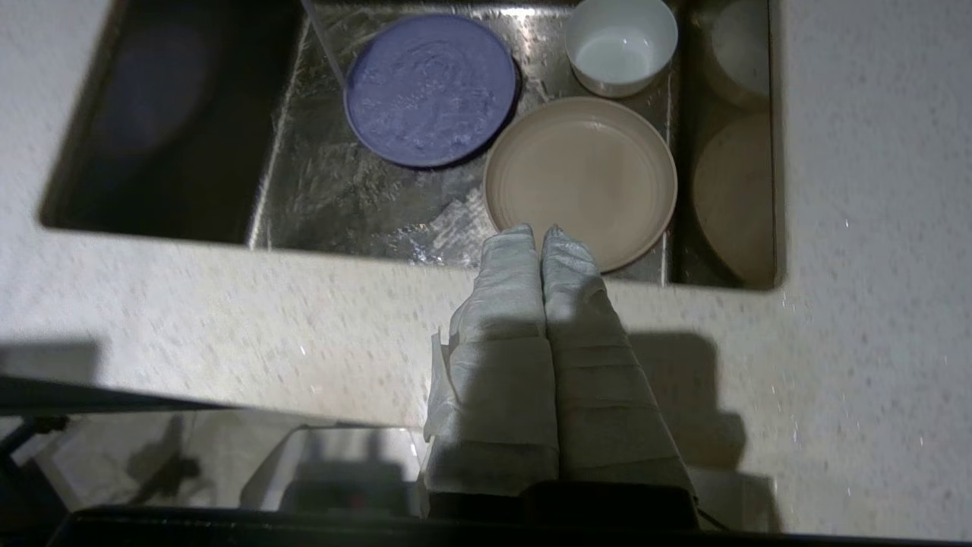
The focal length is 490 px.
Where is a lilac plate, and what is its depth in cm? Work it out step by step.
Position in the image: (430, 92)
Edges: (371, 149), (490, 30)
Span in the image = √((490 − 371)² + (149 − 30)²) = 168 px
Real span ≈ 19.8 cm
Distance from the camera = focal length × real span ÷ span in the image = 490 × 19.8 ÷ 168 = 57.8 cm
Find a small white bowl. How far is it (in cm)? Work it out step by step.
Position in the image: (623, 31)
Edges: (566, 49), (675, 49)
Span in the image = 675 − 566 = 109 px
Real span ≈ 11.8 cm
Distance from the camera = focal length × real span ÷ span in the image = 490 × 11.8 ÷ 109 = 53.0 cm
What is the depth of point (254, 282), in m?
0.308
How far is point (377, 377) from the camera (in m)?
0.282
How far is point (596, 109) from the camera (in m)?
0.531
